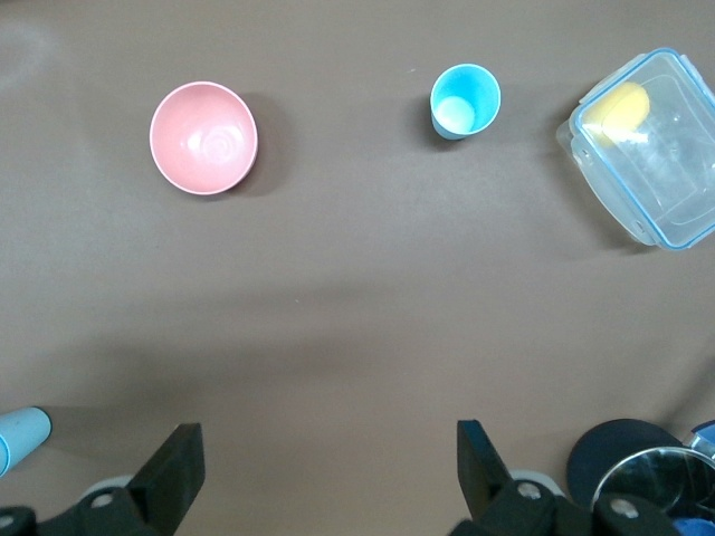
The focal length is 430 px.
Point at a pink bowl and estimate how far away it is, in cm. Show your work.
Position in the image: (202, 133)
Endpoints: (164, 99), (243, 178)
Apparent size = sqrt((243 - 164)**2 + (178 - 99)**2) = 112 px
True size ~ 13.3 cm
Depth = focal length * true size / apparent size = 430 * 13.3 / 112 = 51.1 cm
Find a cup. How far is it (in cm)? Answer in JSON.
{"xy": [465, 99], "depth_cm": 54.0}
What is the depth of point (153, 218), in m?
0.594
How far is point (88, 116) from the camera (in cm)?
58.5
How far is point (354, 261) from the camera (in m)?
0.581
